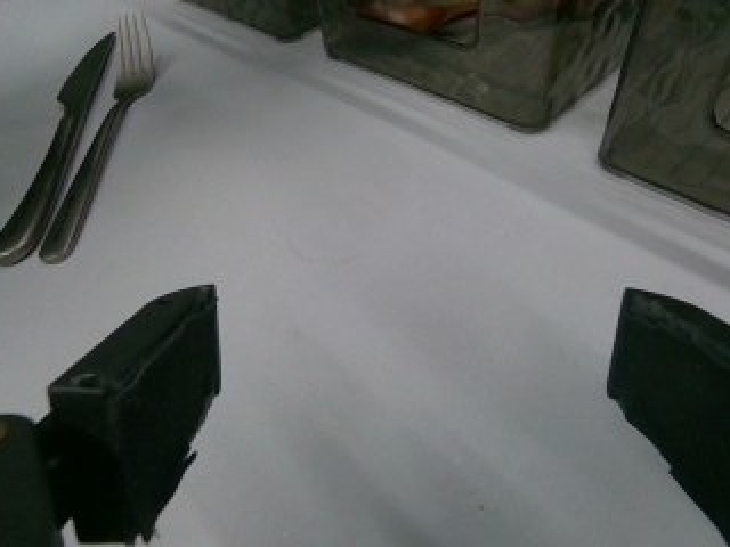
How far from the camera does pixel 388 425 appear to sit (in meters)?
0.143

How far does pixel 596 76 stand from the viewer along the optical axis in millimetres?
236

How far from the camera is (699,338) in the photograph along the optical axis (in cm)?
7.4

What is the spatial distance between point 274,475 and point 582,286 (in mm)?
115

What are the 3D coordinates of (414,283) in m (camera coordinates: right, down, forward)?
(0.017, 0.004, 0.176)

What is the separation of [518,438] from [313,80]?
8.89 inches

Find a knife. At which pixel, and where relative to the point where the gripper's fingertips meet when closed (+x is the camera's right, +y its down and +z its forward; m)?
(53, 149), offset (-0.172, -0.072, 0.146)

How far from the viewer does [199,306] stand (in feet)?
0.280

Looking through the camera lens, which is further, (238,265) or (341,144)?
(341,144)

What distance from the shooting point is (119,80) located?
30.4 centimetres

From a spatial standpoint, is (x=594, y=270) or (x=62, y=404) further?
(x=594, y=270)

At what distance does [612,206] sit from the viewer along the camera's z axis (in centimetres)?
18.9

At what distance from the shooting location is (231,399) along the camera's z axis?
0.507 ft

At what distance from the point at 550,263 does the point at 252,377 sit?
109 mm

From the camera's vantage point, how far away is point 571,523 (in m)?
0.121

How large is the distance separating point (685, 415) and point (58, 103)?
13.77 inches

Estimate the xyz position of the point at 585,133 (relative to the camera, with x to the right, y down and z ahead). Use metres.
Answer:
(0.099, -0.063, 0.221)

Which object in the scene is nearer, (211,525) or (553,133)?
(211,525)
